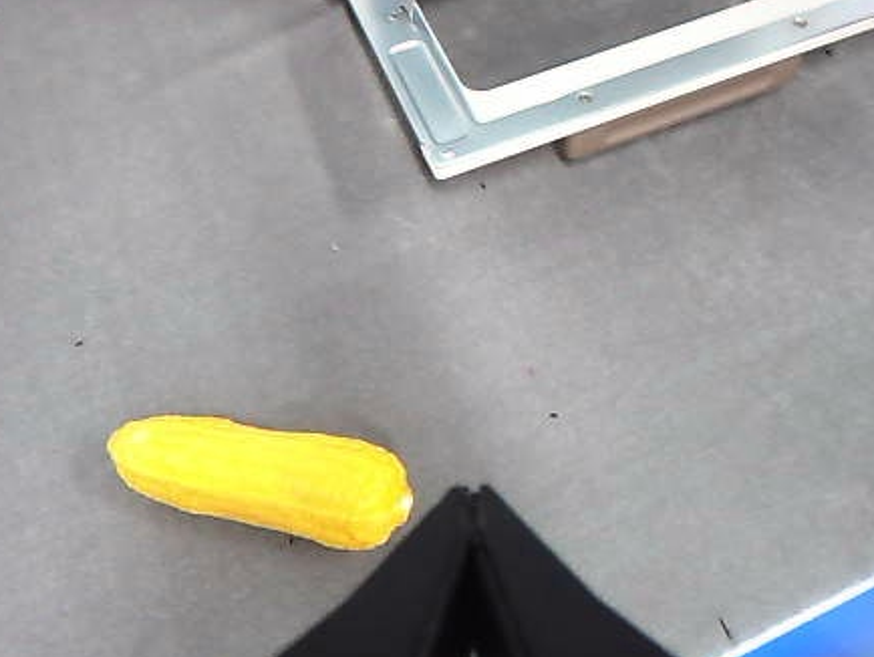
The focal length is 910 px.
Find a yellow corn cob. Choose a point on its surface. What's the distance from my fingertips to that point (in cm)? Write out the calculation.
Where the fingertips would meet: pixel (477, 551), depth ~ 12.3 cm
Yellow corn cob: pixel (331, 490), depth ~ 37.2 cm
Forward = object depth - fingertip depth = 37.2 - 12.3 = 24.9 cm
Right of the fingertips ~ -5.8 cm
Down from the fingertips ~ 3.5 cm
Total distance = sqrt(forward**2 + right**2 + down**2) = sqrt(24.9**2 + (-5.8)**2 + 3.5**2) = 25.8 cm
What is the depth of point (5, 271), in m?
0.473
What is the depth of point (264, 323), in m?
0.456
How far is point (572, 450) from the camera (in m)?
0.422
